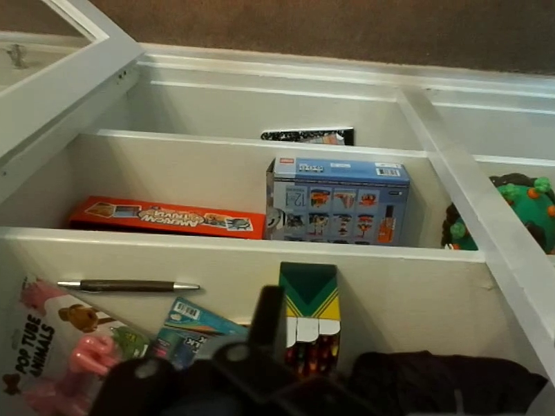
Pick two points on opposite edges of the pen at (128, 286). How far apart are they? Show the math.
Physical size ≈ 13.4 cm
Edge pixels: (59, 286), (199, 286)
Size in the image = 199 − 59 = 140 px
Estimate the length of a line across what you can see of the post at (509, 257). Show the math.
Physical size ≈ 5.0 cm
Edge pixels: (489, 269), (536, 243)
Size in the image = √((536 − 489)² + (269 − 243)²) = 54 px
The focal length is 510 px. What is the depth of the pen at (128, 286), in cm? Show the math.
Distance = focal length × physical size ÷ size in the image = 510 × 13.4 ÷ 140 = 48.8 cm
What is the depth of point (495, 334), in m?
0.56
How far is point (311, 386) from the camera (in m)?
0.10
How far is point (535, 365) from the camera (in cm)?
57.9
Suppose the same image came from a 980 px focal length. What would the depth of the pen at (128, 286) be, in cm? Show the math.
Distance = focal length × physical size ÷ size in the image = 980 × 13.4 ÷ 140 = 93.8 cm
